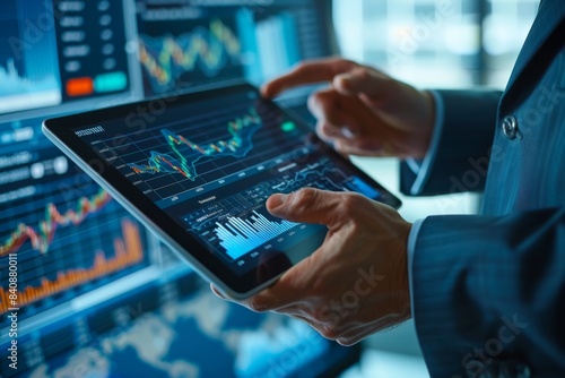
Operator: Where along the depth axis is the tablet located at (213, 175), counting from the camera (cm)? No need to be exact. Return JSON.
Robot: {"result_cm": 68}
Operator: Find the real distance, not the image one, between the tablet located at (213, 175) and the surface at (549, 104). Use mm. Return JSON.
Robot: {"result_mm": 236}
